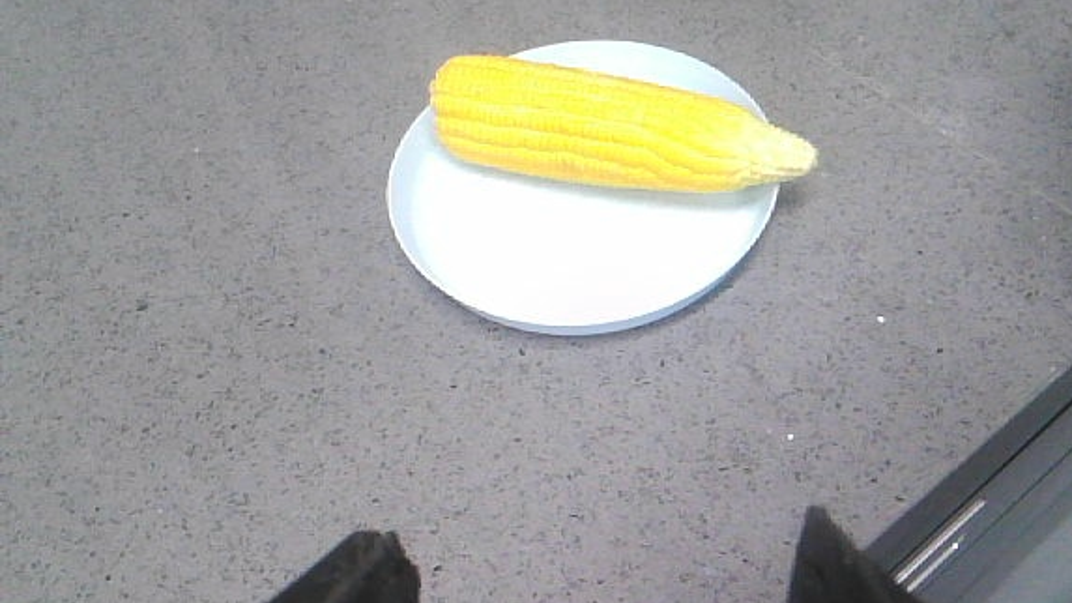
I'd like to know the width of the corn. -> 47 mm, roughly.
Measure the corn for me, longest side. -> That's around 177 mm.
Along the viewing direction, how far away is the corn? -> 405 mm.
